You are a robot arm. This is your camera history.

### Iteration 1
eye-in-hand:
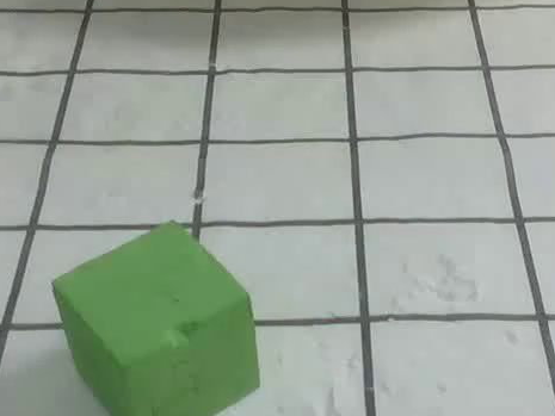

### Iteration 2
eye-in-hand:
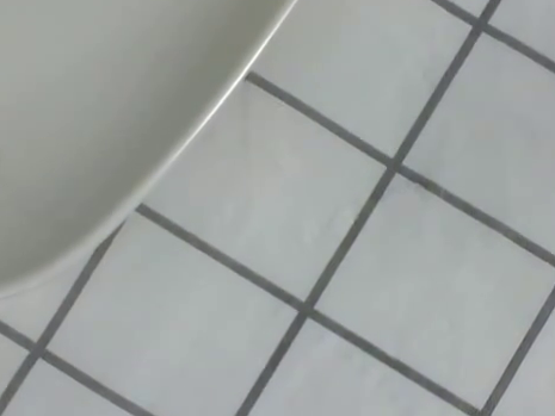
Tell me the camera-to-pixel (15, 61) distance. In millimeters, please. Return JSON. {"result_mm": 256}
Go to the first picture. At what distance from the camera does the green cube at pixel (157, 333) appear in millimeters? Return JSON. {"result_mm": 241}
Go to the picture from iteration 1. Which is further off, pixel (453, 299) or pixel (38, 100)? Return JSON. {"result": "pixel (38, 100)"}
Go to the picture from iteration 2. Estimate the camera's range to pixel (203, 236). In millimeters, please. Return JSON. {"result_mm": 257}
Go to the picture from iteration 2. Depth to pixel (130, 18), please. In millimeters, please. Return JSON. {"result_mm": 257}
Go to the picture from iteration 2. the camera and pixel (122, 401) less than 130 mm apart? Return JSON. {"result": false}
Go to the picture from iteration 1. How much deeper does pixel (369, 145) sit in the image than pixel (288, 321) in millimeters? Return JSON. {"result_mm": 56}
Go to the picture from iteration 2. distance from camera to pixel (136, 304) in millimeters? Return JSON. {"result_mm": 256}
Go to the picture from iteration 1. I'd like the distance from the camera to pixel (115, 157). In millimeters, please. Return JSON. {"result_mm": 346}
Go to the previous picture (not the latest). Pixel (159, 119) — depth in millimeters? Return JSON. {"result_mm": 360}
